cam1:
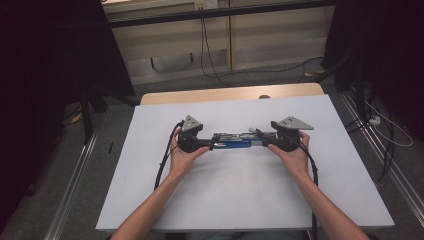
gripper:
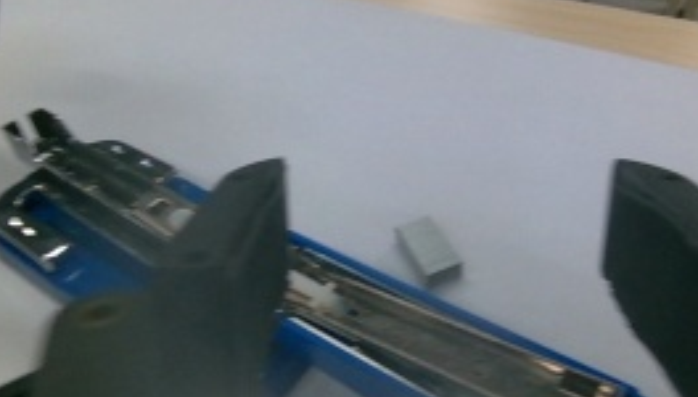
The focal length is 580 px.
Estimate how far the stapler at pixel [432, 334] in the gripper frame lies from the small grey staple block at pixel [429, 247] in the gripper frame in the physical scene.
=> 6.0 cm.
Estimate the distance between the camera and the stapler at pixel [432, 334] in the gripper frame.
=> 12.7 cm.
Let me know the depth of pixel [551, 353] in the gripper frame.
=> 12.0 cm.
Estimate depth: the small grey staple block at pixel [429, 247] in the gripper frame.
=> 18.5 cm.
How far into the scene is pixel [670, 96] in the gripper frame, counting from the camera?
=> 24.1 cm.
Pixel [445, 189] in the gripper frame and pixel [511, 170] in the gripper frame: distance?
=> 2.7 cm.
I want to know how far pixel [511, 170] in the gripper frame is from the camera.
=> 21.7 cm.
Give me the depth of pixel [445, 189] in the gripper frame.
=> 21.4 cm.
